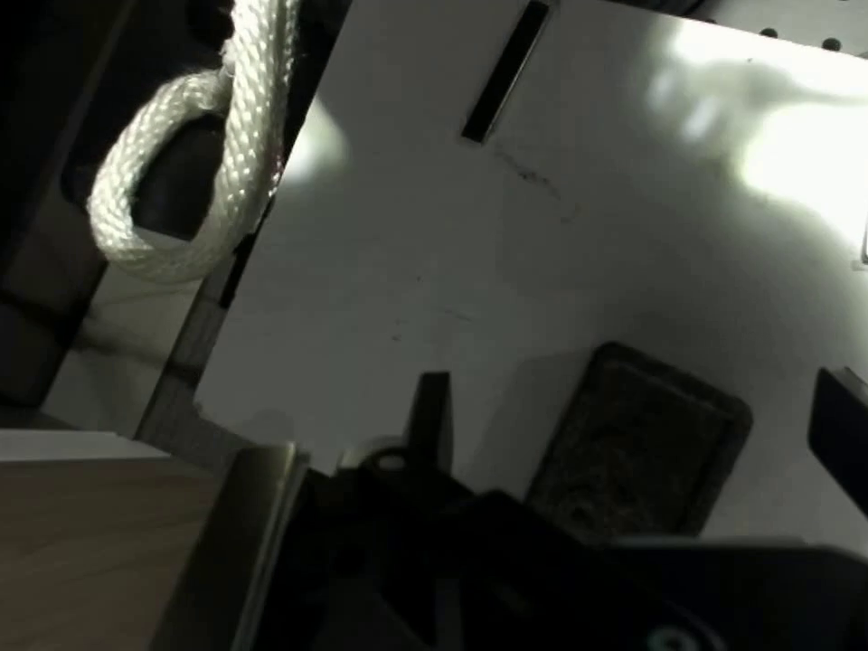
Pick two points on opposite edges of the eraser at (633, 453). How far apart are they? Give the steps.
Physical span ≈ 5.0 cm
Endpoints: (560, 417), (716, 496)
Span in pixels = √((716 − 560)² + (496 − 417)²) = 175 px
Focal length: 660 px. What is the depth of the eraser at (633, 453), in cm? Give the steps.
Depth = focal length × physical span ÷ span in pixels = 660 × 5.0 ÷ 175 = 18.9 cm
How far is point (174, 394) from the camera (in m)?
1.158
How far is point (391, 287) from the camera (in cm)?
24.5
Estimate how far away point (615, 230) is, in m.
0.233
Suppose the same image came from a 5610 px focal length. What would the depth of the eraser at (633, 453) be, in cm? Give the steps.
Depth = focal length × physical span ÷ span in pixels = 5610 × 5.0 ÷ 175 = 160.3 cm
